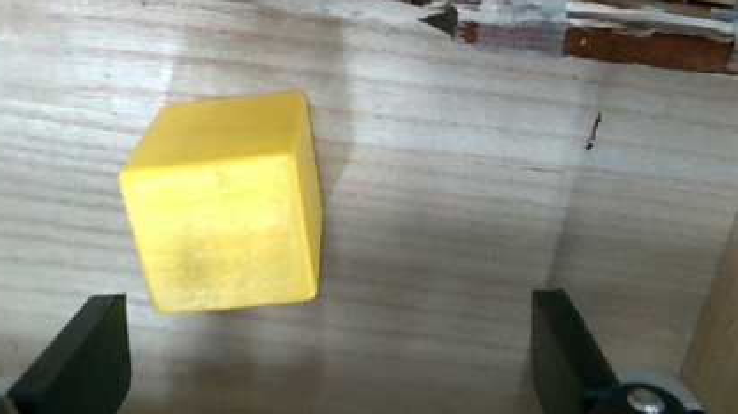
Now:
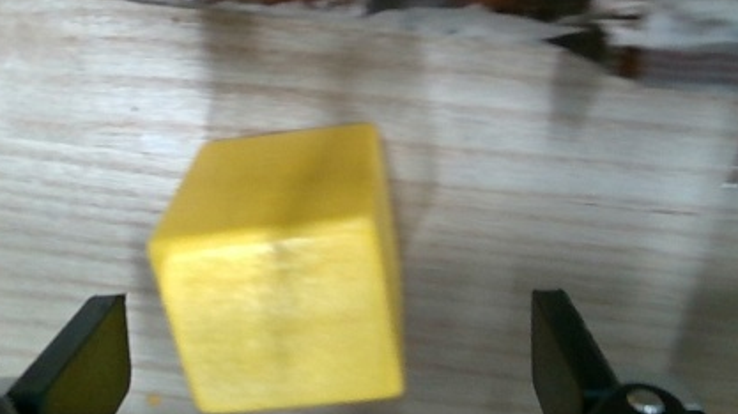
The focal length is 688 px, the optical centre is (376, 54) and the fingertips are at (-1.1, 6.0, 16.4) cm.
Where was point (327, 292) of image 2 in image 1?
[258, 212]
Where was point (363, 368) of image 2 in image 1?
[286, 276]
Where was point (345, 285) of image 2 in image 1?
[273, 207]
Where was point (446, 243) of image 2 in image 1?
[362, 193]
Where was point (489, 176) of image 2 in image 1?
[396, 137]
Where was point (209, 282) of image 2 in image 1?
[166, 203]
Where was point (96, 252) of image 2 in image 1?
[70, 197]
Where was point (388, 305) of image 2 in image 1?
[305, 223]
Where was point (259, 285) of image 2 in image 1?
[205, 207]
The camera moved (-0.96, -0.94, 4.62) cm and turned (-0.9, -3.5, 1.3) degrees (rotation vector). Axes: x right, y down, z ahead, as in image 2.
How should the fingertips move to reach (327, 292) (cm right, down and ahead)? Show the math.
In image 1: (258, 212)
Lens distortion: small
Without the rotation = (258, 212) rotated by (0.9, 3.5, -1.3) degrees = (305, 202)
Disparity in y = 202 − 292 = -90 px
Pixels from centre = 202 − 54 = 148 px
Depth = (focal length × move down − pixels from centre × move ahead) / disparity = (688 × (-0.94) − 148 × 4.62) / (-90) = (-646.72 − 683.76) / (-90) = -1330.48 / (-90) = 14.8 cm
Right of the camera = (x − centre x) × depth / focal length = (327 − 376) × 14.8 / 688 = -1.1 cm
Down from the camera = (y − centre y) × depth / focal length = (292 − 54) × 14.8 / 688 = 5.1 cm
Offset = (right, down, depth) − fingertips = (-1.1, 5.1, 14.8) − (-1.1, 6.0, 16.4) = (0.0, -0.9, -1.6) cm
Between the fingers? yes
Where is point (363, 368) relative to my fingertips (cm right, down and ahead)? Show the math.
In image 1: (286, 276)
Lens distortion: small
Without the rotation = (286, 276) rotated by (0.9, 3.5, -1.3) degrees = (334, 264)
Disparity in y = 264 − 368 = -104 px
Pixels from centre = 264 − 54 = 210 px
Depth = (focal length × move down − pixels from centre × move ahead) / disparity = (688 × (-0.94) − 210 × 4.62) / (-104) = (-646.72 − 970.2) / (-104) = -1616.92 / (-104) = 15.5 cm
Right of the camera = (x − centre x) × depth / focal length = (363 − 376) × 15.5 / 688 = -0.3 cm
Down from the camera = (y − centre y) × depth / focal length = (368 − 54) × 15.5 / 688 = 7.1 cm
Offset = (right, down, depth) − fingertips = (-0.3, 7.1, 15.5) − (-1.1, 6.0, 16.4) = (0.8, 1.1, -0.9) cm
Between the fingers? maybe
